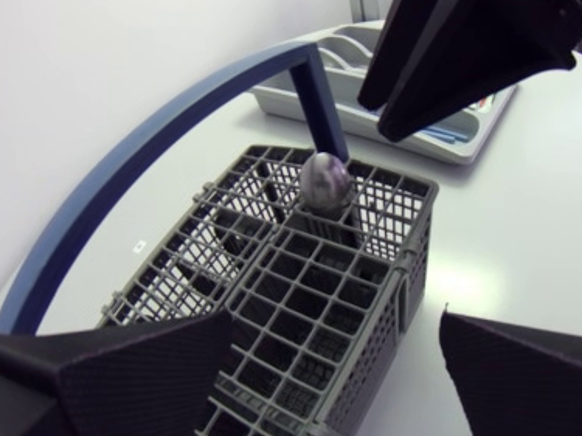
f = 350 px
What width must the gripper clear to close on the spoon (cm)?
2.9 centimetres
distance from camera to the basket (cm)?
17.0 centimetres
